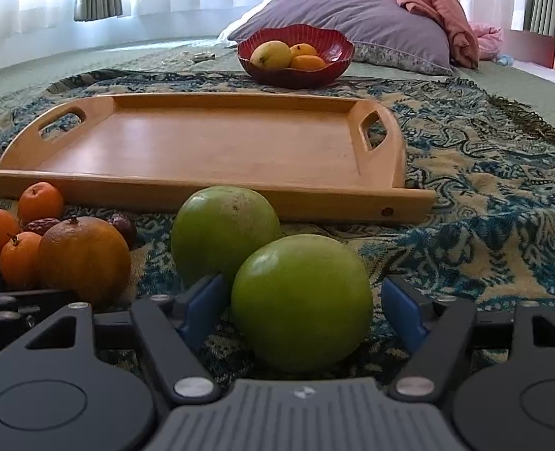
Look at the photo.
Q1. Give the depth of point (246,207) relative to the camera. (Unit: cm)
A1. 17.6 centimetres

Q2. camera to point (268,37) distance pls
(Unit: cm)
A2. 70.0 centimetres

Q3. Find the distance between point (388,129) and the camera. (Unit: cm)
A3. 29.9 centimetres

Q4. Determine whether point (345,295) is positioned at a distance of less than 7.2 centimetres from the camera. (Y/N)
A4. N

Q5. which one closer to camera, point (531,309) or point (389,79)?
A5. point (531,309)

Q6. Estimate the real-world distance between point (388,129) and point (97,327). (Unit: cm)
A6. 27.4 centimetres

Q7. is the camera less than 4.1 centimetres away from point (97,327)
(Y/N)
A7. N

